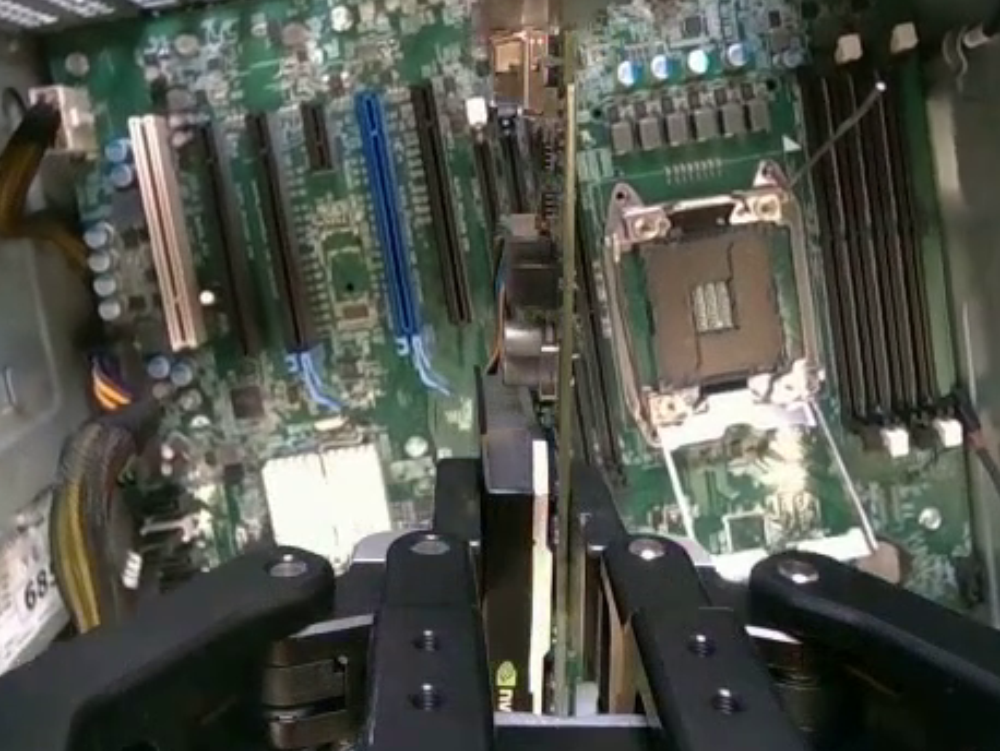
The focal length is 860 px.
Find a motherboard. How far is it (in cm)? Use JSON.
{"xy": [319, 191], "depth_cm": 32.4}
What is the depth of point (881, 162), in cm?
32.3
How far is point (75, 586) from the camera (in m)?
0.255
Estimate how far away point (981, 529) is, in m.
0.330
